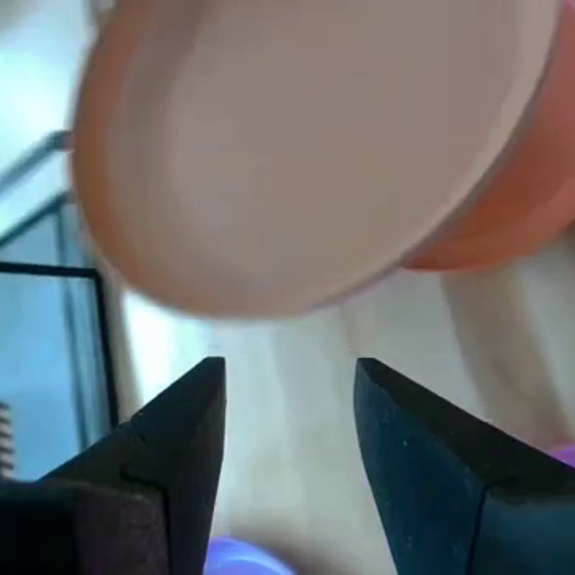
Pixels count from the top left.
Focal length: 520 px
Is the tan plate located at (297, 125) still farther away than 61 mm along the line the tool tip is pointing?

Yes.

How far left/right must the TCP travel to sit in line with the tan plate located at (297, 125)?

8 mm right.

